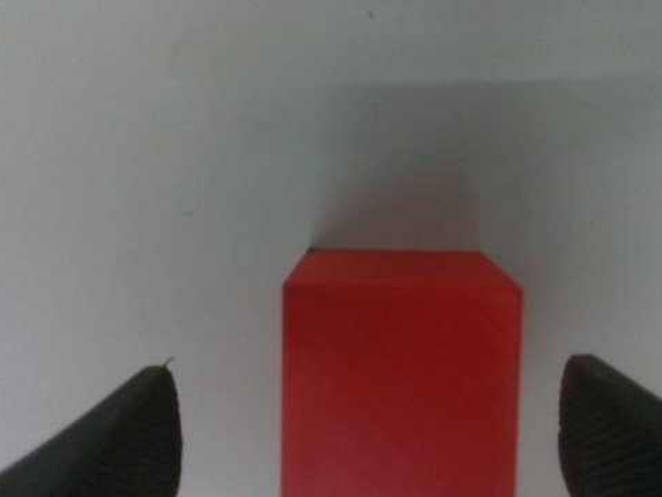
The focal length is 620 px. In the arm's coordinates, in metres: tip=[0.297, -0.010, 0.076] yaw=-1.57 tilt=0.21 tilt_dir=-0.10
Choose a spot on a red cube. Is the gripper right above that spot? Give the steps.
Red cube: at (399, 373)
Spot straight below the gripper: (364, 384)
Gap right in the image ≈ 0.007 m
Gap up in the image ≈ 0.002 m
Image right, in the arm's axes = (cos(yaw), sin(yaw)) = (cos(-1.57), sin(-1.57)) = (0.001, -1.000)
Image up, in the arm's axes = (-sin(yaw), cos(yaw)) = (1.000, 0.001)
Move = gap right × image right + gap up × image up = 0.007 × (0.001, -1.000) + 0.002 × (1.000, 0.001) = (0.002, -0.007) m
Target = tip + move = (0.297, -0.010) + (0.002, -0.007) = (0.299, -0.017) m
Length of the move = √(0.002² + (-0.007)²) = 0.007 m
Lined up (within 0.02 m)? 0.007 < 0.02, so yes
